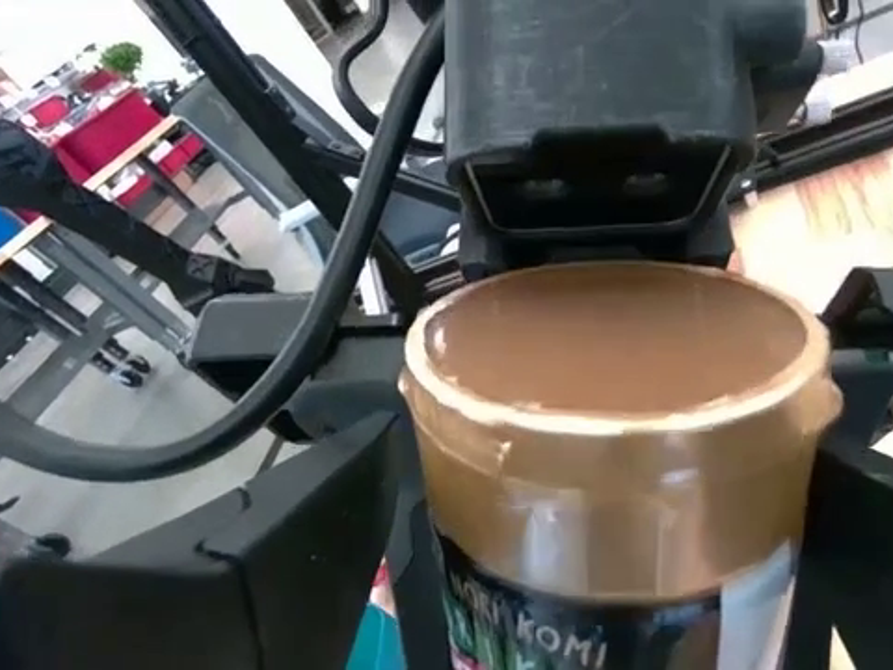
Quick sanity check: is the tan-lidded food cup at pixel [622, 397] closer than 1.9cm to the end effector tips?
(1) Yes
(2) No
2
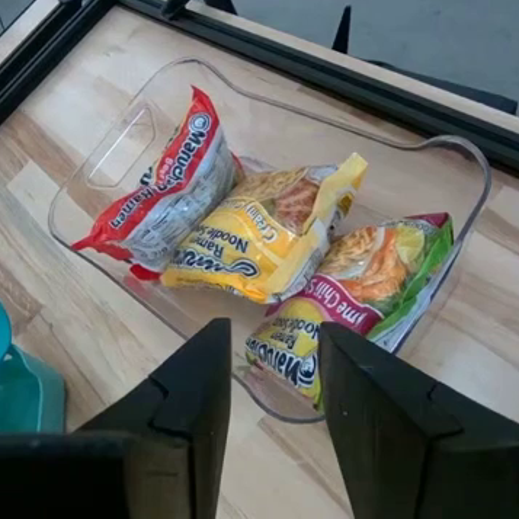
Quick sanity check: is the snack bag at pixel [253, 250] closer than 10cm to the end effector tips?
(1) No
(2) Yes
1
